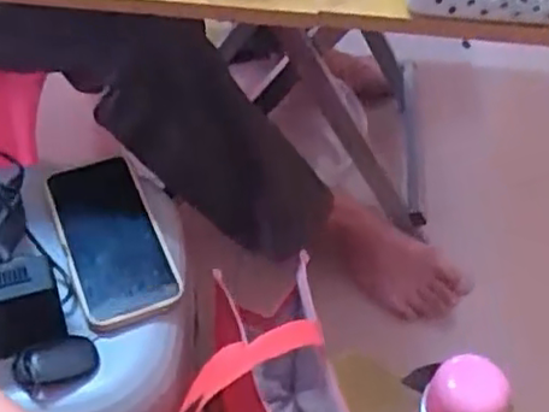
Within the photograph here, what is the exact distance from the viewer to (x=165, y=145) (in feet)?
2.69

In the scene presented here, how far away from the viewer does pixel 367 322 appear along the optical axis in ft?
3.21

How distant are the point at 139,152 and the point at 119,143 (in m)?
0.02

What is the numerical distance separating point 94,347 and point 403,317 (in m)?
0.48

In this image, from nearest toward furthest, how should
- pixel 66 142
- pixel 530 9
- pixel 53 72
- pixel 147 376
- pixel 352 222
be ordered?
pixel 530 9 < pixel 147 376 < pixel 53 72 < pixel 66 142 < pixel 352 222

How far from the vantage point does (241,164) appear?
0.85 m

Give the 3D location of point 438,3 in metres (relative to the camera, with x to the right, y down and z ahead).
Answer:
(0.114, -0.140, 0.534)

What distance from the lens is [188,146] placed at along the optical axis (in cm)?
82.5

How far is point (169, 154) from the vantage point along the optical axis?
832 mm

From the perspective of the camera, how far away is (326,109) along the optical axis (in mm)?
864

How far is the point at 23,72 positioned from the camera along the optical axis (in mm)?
741

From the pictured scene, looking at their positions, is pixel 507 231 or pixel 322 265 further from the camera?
pixel 507 231

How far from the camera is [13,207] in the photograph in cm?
62.6

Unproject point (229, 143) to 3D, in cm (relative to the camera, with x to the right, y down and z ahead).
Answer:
(-4.8, -6.6, 82.8)

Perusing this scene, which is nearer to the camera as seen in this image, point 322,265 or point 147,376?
point 147,376

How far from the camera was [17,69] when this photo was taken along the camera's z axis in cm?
73.7

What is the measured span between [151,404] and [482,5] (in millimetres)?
378

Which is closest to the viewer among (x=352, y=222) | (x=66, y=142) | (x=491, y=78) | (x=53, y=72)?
(x=53, y=72)

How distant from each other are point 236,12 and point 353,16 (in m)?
0.08

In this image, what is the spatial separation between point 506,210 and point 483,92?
0.21 metres

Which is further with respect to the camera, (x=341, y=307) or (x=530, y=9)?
(x=341, y=307)

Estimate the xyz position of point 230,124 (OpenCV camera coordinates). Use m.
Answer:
(-0.046, -0.085, 0.806)

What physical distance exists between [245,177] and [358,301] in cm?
22.6
